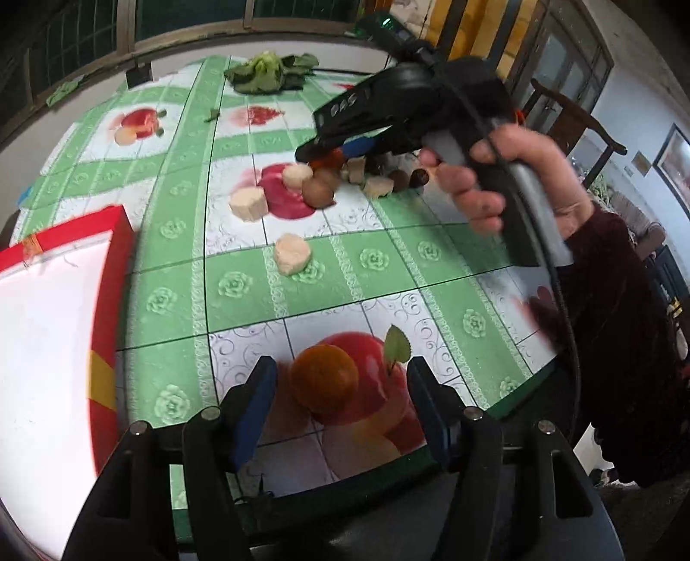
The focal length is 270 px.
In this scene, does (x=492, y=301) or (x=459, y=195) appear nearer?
(x=459, y=195)

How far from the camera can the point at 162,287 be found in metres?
0.147

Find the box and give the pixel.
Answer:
[108, 276]

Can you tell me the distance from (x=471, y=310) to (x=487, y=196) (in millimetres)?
85

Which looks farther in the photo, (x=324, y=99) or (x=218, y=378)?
(x=324, y=99)

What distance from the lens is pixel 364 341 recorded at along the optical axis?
0.505 ft

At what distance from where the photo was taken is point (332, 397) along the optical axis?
0.379 feet

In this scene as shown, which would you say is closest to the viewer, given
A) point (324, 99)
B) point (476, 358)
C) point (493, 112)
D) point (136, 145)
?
point (493, 112)

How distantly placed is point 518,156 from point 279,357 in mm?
177

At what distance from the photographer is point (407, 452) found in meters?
0.121

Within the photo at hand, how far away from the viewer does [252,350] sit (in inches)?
5.47

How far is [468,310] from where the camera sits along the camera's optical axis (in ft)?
0.593

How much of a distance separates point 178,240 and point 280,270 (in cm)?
8.7

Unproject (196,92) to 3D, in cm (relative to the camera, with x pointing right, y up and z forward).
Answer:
(-24.7, 33.7, 30.3)

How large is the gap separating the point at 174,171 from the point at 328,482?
0.295 metres

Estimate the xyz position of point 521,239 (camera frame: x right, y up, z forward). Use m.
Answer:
(0.108, 0.032, 0.132)

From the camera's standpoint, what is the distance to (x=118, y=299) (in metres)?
0.122

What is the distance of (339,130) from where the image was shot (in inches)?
6.29
